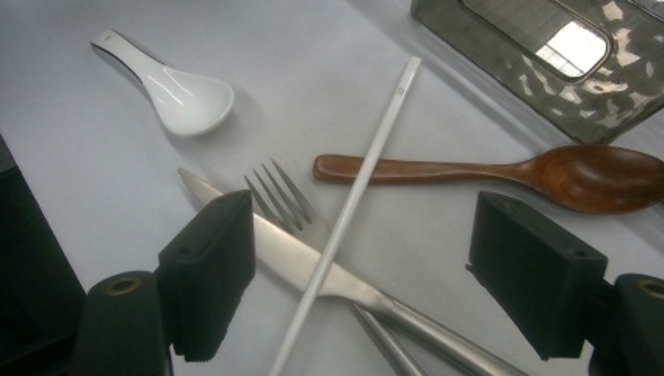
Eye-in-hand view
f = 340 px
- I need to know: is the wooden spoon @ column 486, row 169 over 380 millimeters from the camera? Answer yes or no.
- No.
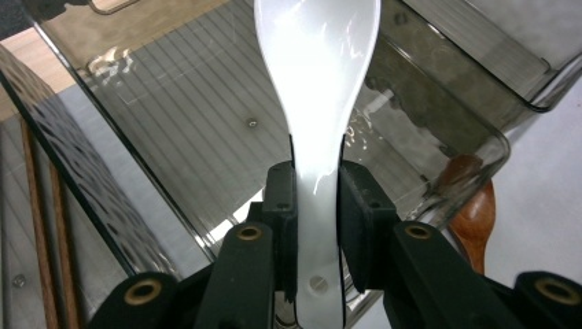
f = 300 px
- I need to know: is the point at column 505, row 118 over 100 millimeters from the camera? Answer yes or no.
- Yes.
